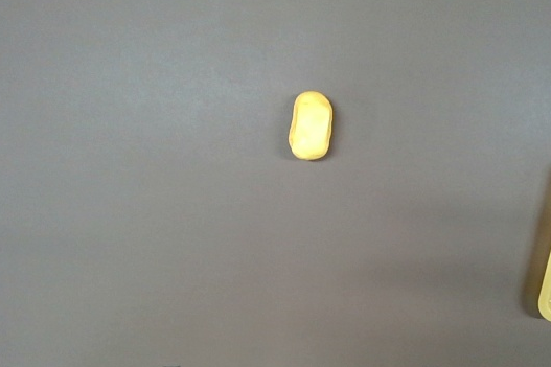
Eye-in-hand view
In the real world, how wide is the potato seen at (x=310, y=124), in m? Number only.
0.057
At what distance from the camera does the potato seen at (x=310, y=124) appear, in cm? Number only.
54.9
